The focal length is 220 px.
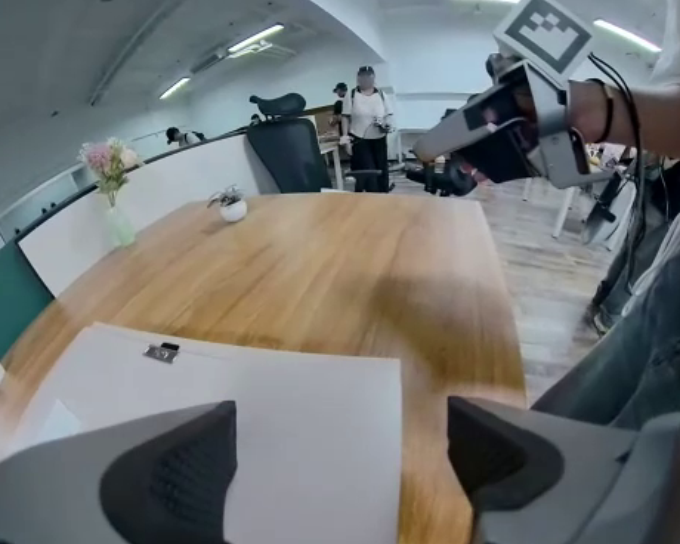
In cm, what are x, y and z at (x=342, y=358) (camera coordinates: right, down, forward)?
(0.1, 4.8, 11.6)

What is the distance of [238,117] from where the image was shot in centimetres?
462.3

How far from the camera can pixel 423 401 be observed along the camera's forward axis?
141mm

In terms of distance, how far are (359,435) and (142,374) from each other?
136mm

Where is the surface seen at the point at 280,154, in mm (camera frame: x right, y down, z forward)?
(-334, -665, 1172)

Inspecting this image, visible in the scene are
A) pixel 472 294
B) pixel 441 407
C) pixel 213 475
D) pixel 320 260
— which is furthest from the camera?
pixel 320 260

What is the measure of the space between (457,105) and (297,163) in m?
3.806

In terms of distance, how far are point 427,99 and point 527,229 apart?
3.187 metres

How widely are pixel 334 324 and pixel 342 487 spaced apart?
0.156m

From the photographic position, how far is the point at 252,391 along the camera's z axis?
3.73 inches

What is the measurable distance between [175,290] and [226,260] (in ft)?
0.310

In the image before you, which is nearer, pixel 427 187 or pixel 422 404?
pixel 422 404

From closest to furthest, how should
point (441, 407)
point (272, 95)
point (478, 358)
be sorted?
point (441, 407)
point (478, 358)
point (272, 95)

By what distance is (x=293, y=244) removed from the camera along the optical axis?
361mm

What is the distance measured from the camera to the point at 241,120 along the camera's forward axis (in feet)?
15.314

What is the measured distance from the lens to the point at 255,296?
26.2 centimetres

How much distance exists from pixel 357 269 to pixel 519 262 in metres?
1.636

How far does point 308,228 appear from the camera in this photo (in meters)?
0.406

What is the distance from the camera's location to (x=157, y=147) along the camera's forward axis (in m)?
4.085

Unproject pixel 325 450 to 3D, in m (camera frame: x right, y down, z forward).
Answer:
(-0.006, 0.070, 0.071)

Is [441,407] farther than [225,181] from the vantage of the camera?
No

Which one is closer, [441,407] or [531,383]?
[441,407]

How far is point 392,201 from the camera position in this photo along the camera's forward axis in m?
0.476
